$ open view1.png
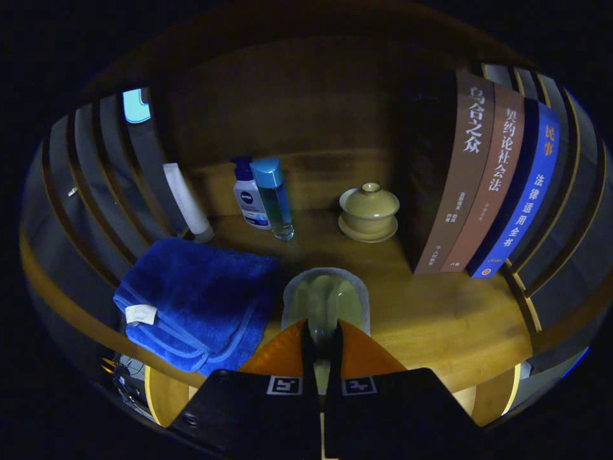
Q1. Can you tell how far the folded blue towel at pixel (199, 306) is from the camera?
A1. About 6.6 inches

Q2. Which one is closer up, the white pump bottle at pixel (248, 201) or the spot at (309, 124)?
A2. The spot at (309, 124)

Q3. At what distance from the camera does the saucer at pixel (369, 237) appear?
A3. About 11.2 inches

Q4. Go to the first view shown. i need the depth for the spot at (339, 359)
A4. About 3.2 inches

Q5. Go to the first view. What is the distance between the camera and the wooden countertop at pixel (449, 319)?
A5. About 6.8 inches

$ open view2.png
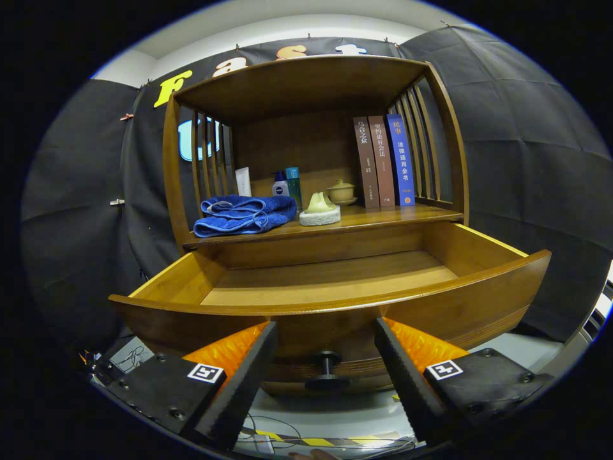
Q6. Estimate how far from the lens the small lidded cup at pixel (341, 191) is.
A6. About 21.9 inches

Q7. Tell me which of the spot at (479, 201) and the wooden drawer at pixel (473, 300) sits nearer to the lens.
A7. The wooden drawer at pixel (473, 300)

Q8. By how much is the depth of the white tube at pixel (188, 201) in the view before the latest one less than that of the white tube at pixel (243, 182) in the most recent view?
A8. 12.0 inches

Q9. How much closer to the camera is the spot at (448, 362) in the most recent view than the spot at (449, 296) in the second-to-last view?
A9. 5.6 inches

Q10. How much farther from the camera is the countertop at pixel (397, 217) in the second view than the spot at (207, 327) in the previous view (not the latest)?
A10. 7.4 inches

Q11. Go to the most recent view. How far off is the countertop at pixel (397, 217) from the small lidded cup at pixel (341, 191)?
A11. About 9.6 inches

